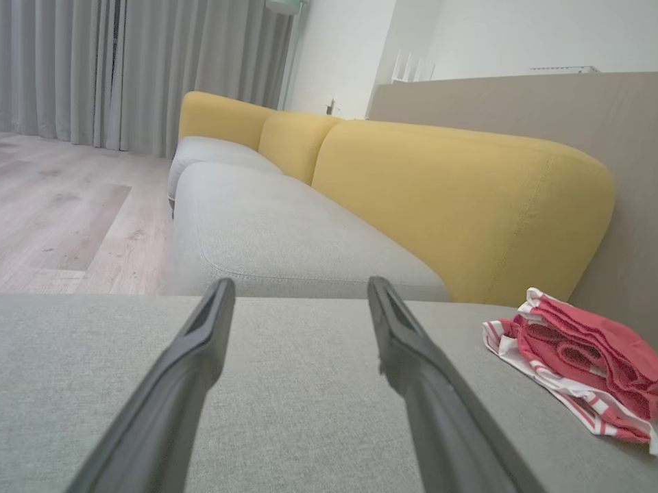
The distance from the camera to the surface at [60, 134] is 2747 millimeters.
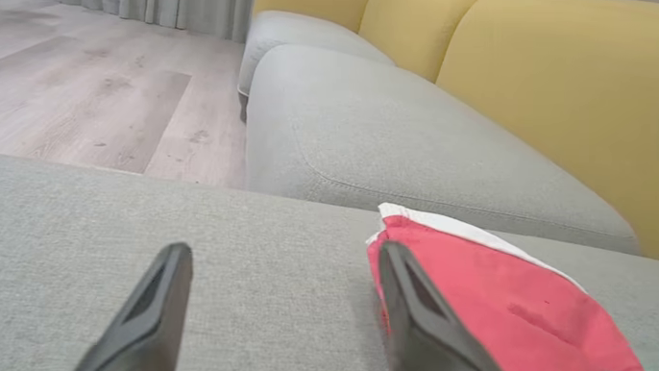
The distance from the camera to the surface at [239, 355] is 220 millimeters.
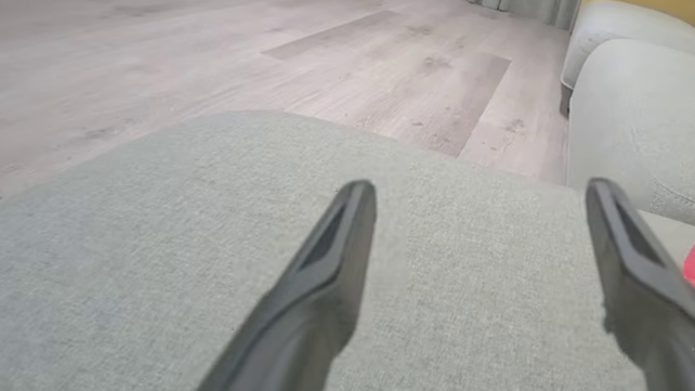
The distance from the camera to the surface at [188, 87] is 1416 millimeters.
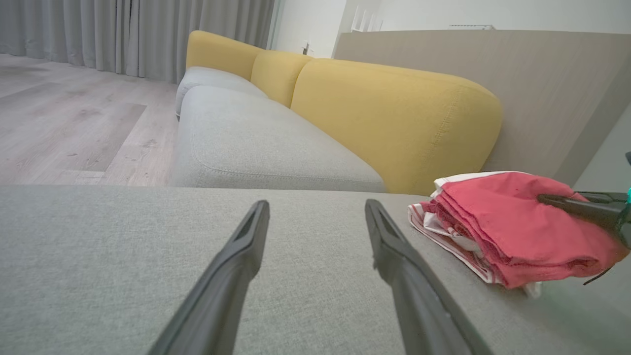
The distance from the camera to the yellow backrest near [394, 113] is 789 millimeters.
